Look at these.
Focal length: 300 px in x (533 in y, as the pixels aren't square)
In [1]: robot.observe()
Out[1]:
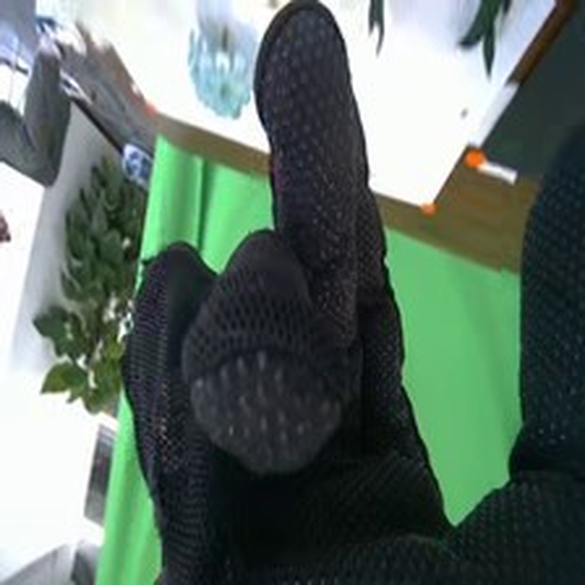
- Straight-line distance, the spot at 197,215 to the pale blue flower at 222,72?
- Approximately 3.9 ft
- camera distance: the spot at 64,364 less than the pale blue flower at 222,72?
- No
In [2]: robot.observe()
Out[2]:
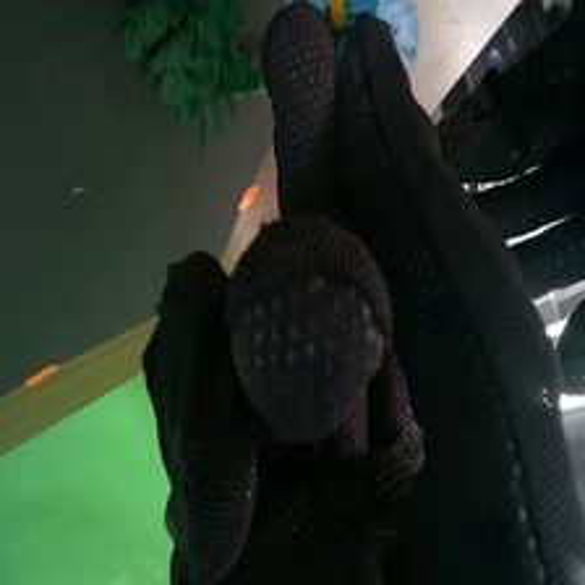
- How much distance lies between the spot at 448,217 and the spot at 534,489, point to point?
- Approximately 0.1 ft
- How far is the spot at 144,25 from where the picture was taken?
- Approximately 0.3 ft
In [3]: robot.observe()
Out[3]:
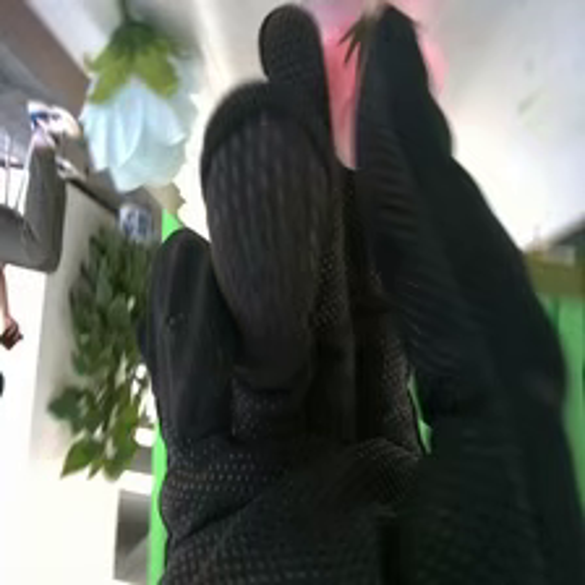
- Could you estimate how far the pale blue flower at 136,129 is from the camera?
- Approximately 0.3 ft
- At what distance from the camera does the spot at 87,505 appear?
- Approximately 8.7 ft
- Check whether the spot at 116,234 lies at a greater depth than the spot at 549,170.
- Yes
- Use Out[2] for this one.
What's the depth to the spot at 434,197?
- Approximately 0.2 ft
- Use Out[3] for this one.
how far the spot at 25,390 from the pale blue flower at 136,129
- Approximately 9.8 ft
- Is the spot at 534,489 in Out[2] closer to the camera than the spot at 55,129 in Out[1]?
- Yes
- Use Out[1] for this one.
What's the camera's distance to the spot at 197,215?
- Approximately 4.2 ft
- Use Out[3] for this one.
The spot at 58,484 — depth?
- Approximately 8.1 ft
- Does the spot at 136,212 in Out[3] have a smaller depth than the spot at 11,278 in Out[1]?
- No
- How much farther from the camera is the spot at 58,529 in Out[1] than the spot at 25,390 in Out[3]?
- 1.7 ft
